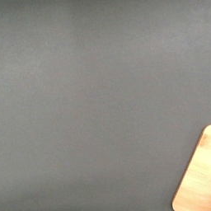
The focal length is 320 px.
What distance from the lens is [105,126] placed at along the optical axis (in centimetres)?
53.8

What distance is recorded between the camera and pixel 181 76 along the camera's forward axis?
51.6 centimetres

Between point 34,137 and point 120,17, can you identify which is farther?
point 34,137

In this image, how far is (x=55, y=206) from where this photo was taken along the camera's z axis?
561 mm

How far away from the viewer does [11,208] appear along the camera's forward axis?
571mm

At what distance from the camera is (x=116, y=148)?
539mm

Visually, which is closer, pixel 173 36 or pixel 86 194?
pixel 173 36

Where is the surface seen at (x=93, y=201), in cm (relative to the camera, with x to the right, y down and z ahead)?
(-2.1, 16.8, 55.2)

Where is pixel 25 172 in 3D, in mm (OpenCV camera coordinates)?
(-140, 118, 562)

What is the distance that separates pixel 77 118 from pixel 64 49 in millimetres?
115

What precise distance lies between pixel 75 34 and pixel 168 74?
166 millimetres

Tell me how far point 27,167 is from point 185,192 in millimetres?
276

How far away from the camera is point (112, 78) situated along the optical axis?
530 millimetres

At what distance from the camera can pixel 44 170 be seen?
55.7 cm

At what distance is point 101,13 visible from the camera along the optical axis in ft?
1.716

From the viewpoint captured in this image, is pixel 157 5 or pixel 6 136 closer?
pixel 157 5

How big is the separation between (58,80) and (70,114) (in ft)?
0.195

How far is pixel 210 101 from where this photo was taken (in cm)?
51.4

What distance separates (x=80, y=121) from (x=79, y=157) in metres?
0.063

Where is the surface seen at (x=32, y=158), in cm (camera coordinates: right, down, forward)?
(-12.6, 9.2, 55.8)

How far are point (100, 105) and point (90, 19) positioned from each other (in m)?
0.141
